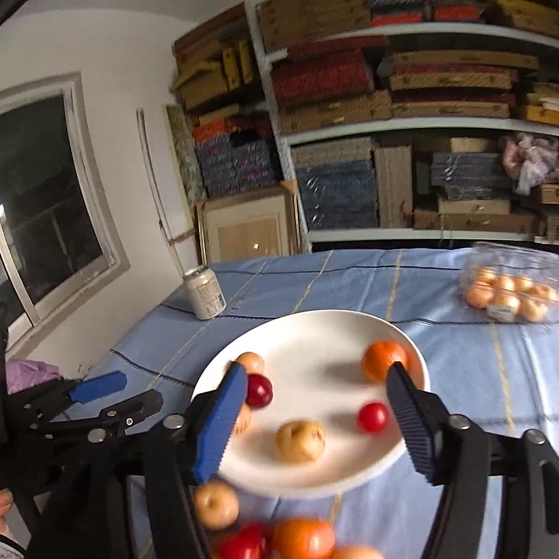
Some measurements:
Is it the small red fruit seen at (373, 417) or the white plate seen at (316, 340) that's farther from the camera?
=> white plate
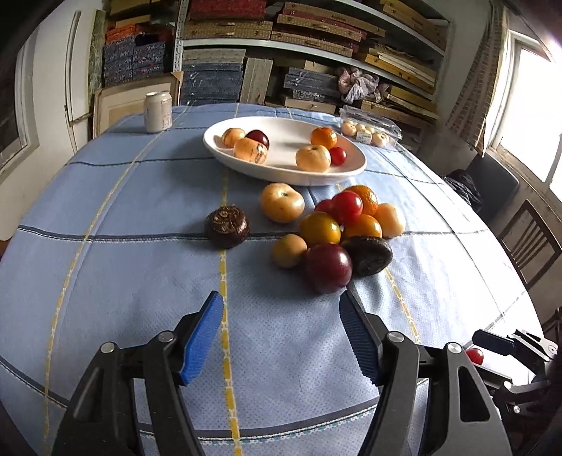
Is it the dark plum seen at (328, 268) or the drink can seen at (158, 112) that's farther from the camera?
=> drink can
